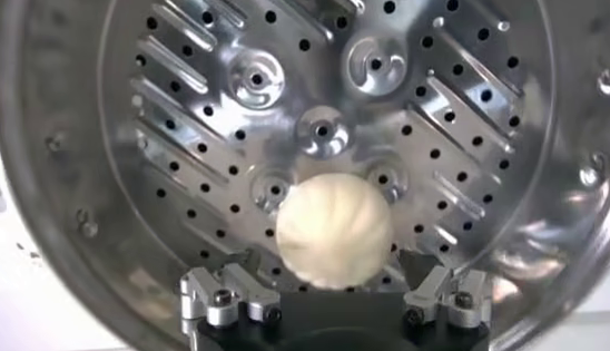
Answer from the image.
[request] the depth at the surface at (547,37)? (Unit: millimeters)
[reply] 200 millimeters
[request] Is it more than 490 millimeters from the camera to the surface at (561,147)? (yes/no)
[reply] no
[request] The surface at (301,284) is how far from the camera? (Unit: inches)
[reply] 11 inches
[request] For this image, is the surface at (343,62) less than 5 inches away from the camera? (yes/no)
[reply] no
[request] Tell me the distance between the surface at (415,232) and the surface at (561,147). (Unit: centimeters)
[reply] 10 centimeters
